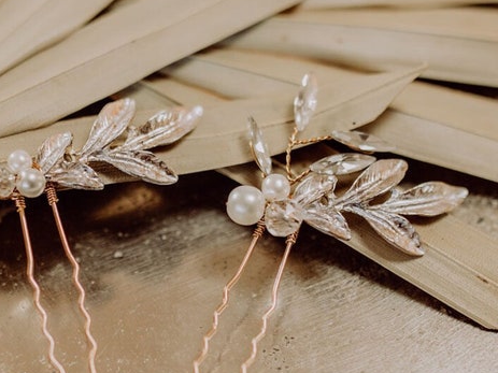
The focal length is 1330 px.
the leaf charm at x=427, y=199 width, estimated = 0.2in
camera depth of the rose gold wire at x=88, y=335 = 9.8in
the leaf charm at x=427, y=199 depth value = 9.9in
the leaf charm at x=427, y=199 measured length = 0.6in
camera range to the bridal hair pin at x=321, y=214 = 10.0in
